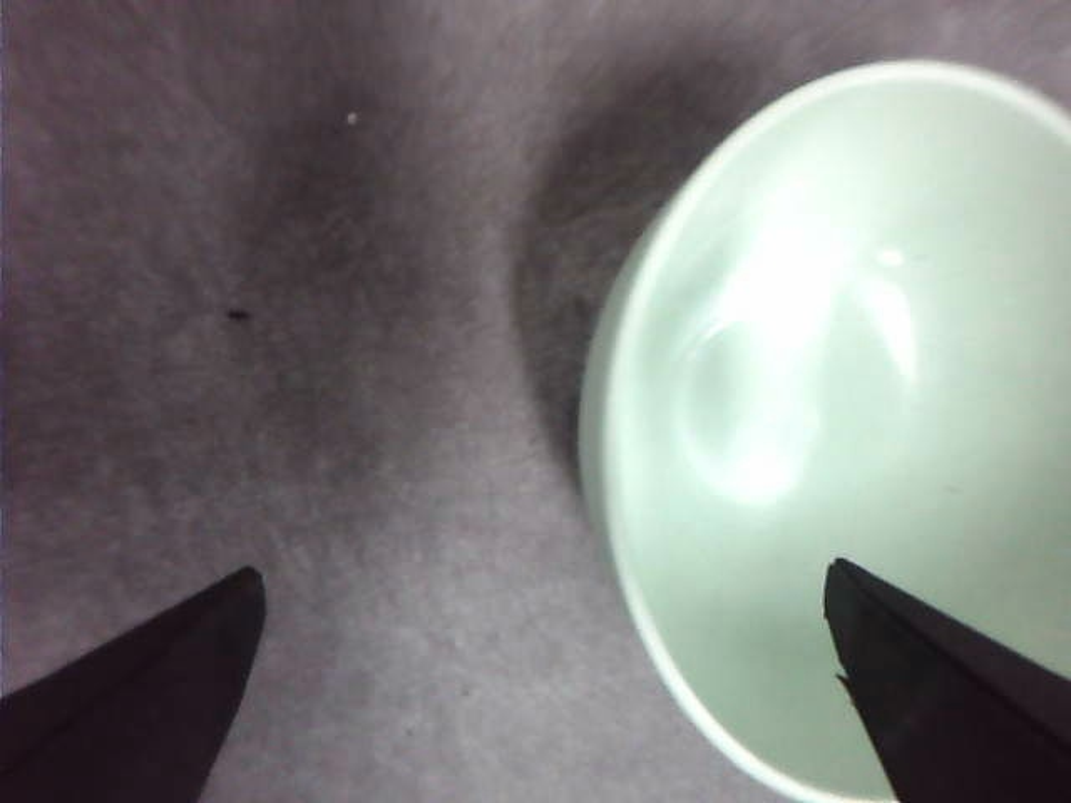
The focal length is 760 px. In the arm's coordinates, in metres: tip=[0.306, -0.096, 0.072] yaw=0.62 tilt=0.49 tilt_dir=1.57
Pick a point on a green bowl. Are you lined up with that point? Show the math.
Green bowl: pixel (827, 377)
Where the gripper would land: (487, 542)
Gap right in the image ≈ 0.083 m
Gap up in the image ≈ 0.038 m
Image right, in the arm's axes = (cos(yaw), sin(yaw)) = (cos(0.62), sin(0.62)) = (0.814, 0.581)
Image up, in the arm's axes = (-sin(yaw), cos(yaw)) = (-0.581, 0.814)
Move = gap right × image right + gap up × image up = 0.083 × (0.814, 0.581) + 0.038 × (-0.581, 0.814) = (0.045, 0.079) m
New position = tip + move = (0.306, -0.096) + (0.045, 0.079) = (0.351, -0.017) m
Length of the move = √(0.045² + 0.079²) = 0.091 m
Lined up (within 0.02 m)? 0.091 ≥ 0.02, so no
